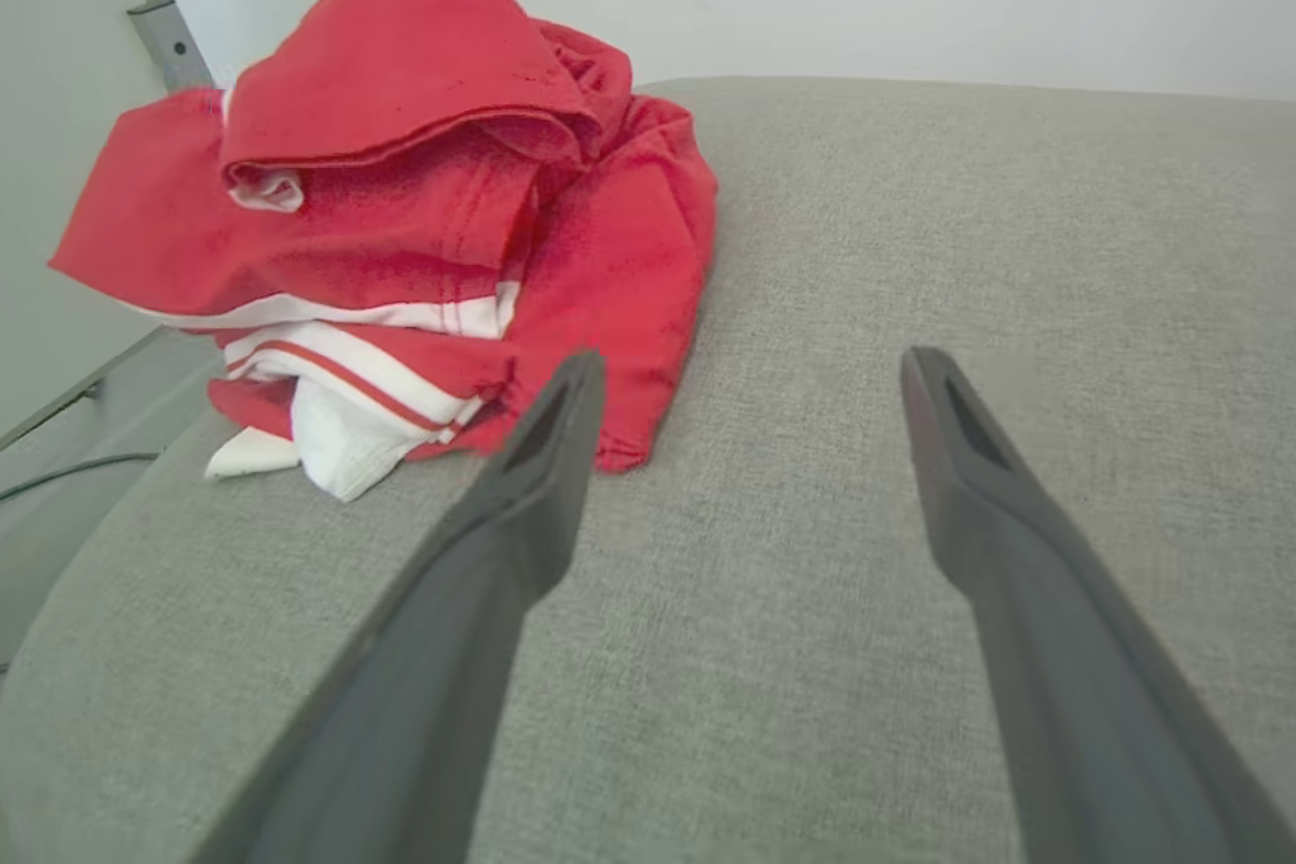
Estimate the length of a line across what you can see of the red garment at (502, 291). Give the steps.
True span ≈ 18.6 cm
Opposite edges: (230, 90), (664, 411)
Span in pixels = √((664 - 230)² + (411 - 90)²) = 540 px
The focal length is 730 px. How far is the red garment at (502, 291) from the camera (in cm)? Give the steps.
Depth = focal length · true span / span in pixels = 730 · 18.6 / 540 = 25.1 cm
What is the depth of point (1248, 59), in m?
0.580
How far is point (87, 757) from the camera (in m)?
0.195
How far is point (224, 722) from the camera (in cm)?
19.3
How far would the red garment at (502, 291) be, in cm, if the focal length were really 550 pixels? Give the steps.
Depth = focal length · true span / span in pixels = 550 · 18.6 / 540 = 18.9 cm
